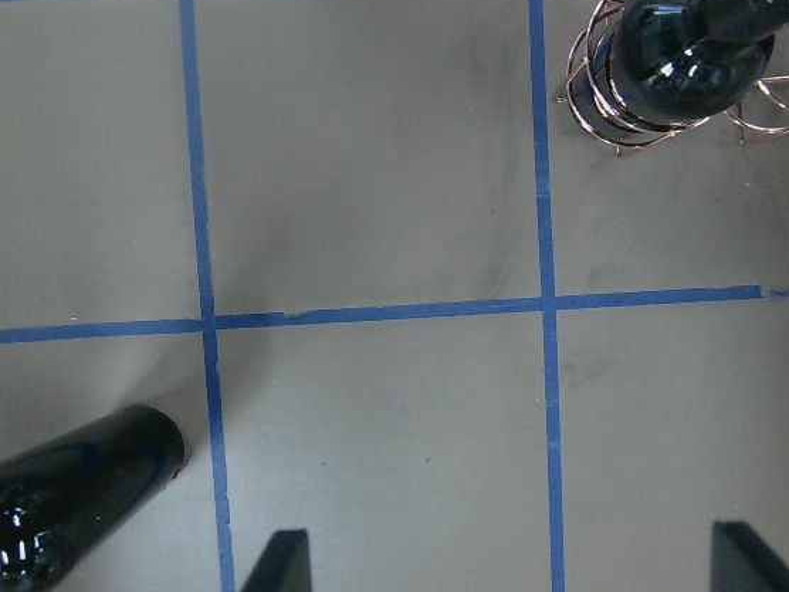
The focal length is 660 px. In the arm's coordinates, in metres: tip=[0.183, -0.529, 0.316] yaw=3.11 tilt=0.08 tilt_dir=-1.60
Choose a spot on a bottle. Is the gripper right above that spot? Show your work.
Bottle: at (71, 489)
Spot straight below the gripper: (476, 370)
Offset right in the image ≈ -0.216 m
Offset up in the image ≈ -0.042 m
Image right, in the arm's axes = (cos(yaw), sin(yaw)) = (cos(3.11), sin(3.11)) = (-1.000, 0.032)
Image up, in the arm's axes = (-sin(yaw), cos(yaw)) = (-0.032, -1.000)
Move = offset right × image right + offset up × image up = -0.216 × (-1.000, 0.032) + (-0.042) × (-0.032, -1.000) = (0.217, 0.035) m
New position = tip + move = (0.183, -0.529) + (0.217, 0.035) = (0.400, -0.494) m
Distance to move = √(0.217² + 0.035²) = 0.220 m
Lined up (within 0.02 m)? 0.220 ≥ 0.02, so no
